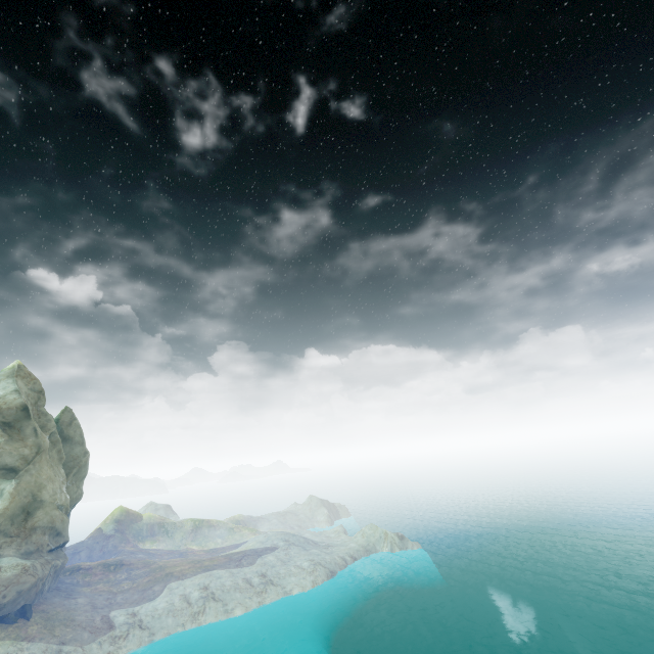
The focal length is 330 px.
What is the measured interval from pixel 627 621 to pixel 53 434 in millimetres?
86625

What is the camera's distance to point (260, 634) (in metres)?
35.3

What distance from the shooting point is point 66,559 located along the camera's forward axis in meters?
39.7

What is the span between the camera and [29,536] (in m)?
37.3

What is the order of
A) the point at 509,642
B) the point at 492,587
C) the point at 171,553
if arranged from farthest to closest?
the point at 492,587 > the point at 171,553 > the point at 509,642

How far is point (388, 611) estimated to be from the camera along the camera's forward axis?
48781mm

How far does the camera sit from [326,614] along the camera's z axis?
40969 mm

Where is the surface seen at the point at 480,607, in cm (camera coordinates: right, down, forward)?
(2443, 4455, 5194)

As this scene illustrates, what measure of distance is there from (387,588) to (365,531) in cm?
911

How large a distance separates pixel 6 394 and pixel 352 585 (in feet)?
182

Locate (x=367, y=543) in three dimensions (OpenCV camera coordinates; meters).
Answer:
(7.02, 37.59, 56.88)

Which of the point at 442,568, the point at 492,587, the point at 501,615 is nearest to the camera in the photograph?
the point at 501,615

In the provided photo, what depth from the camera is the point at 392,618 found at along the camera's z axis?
4809 cm

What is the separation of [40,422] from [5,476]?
979 centimetres

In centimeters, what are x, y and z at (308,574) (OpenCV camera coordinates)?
(-262, 3429, 4525)

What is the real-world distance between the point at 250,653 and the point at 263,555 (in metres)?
17.3

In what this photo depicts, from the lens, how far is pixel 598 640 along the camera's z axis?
42.9 metres

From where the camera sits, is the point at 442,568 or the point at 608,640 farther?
the point at 442,568

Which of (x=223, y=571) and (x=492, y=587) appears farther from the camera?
(x=492, y=587)

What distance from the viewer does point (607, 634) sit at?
143 ft

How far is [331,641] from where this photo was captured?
38.3 m

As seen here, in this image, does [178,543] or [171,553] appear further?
[178,543]

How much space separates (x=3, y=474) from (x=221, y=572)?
29.7m
